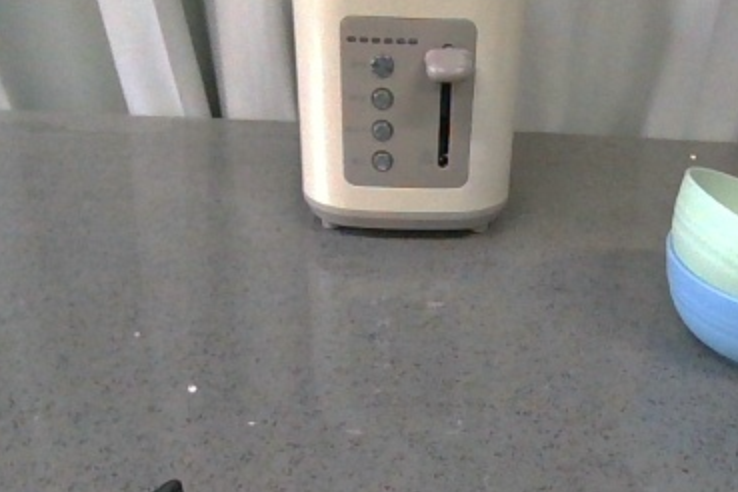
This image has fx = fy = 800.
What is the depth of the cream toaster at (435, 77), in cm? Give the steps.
Real size ≈ 14.2 cm
Edges: (299, 77), (517, 77)
Apparent size = 517 - 299 = 218 px
Depth = focal length · real size / apparent size = 800 · 14.2 / 218 = 52.1 cm
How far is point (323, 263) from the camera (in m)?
0.54
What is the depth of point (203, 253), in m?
0.55
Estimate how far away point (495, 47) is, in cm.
50.1
